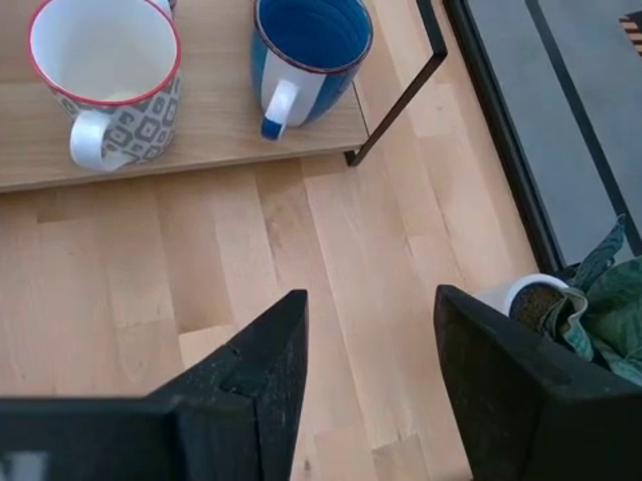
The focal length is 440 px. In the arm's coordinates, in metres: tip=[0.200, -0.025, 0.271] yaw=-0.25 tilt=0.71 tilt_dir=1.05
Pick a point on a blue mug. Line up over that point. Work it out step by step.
Blue mug: pixel (310, 44)
Going straight down, the gripper lands at: (269, 360)
Offset right in the picture ≈ 0.014 m
Offset up in the picture ≈ 0.244 m
Picture right, in the arm's axes = (cos(yaw), sin(yaw)) = (cos(-0.25), sin(-0.25)) = (0.969, -0.247)
Picture up, in the arm's axes = (-sin(yaw), cos(yaw)) = (0.247, 0.969)
Move = offset right × picture right + offset up × picture up = 0.014 × (0.969, -0.247) + 0.244 × (0.247, 0.969) = (0.074, 0.233) m
New position = tip + move = (0.200, -0.025) + (0.074, 0.233) = (0.274, 0.208) m
Distance to move = √(0.074² + 0.233²) = 0.244 m
Lined up already (within 0.02 m)? 0.244 ≥ 0.02, so no
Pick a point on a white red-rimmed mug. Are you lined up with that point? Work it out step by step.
White red-rimmed mug: pixel (106, 47)
Going straight down, the gripper lands at: (269, 360)
Offset right in the picture ≈ -0.123 m
Offset up in the picture ≈ 0.183 m
Picture right, in the arm's axes = (cos(yaw), sin(yaw)) = (cos(-0.25), sin(-0.25)) = (0.969, -0.247)
Picture up, in the arm's axes = (-sin(yaw), cos(yaw)) = (0.247, 0.969)
Move = offset right × picture right + offset up × picture up = -0.123 × (0.969, -0.247) + 0.183 × (0.247, 0.969) = (-0.074, 0.208) m
New position = tip + move = (0.200, -0.025) + (-0.074, 0.208) = (0.126, 0.183) m
Distance to move = √((-0.074)² + 0.208²) = 0.221 m
Lined up (within 0.02 m)? 0.221 ≥ 0.02, so no
